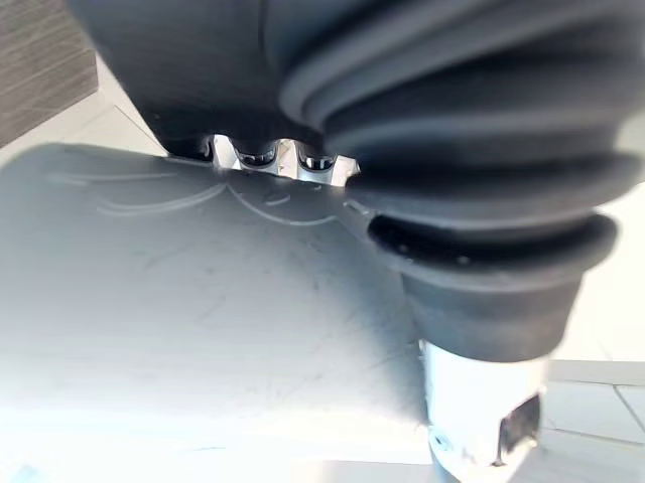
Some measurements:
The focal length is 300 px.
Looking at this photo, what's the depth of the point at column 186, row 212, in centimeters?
roughly 9.3 centimeters
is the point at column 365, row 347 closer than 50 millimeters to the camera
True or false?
false
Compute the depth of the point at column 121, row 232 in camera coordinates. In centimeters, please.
roughly 8.7 centimeters
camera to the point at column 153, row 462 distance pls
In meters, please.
roughly 0.070 meters
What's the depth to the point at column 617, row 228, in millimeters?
roughly 61 millimeters
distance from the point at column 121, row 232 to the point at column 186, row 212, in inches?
roughly 0.7 inches
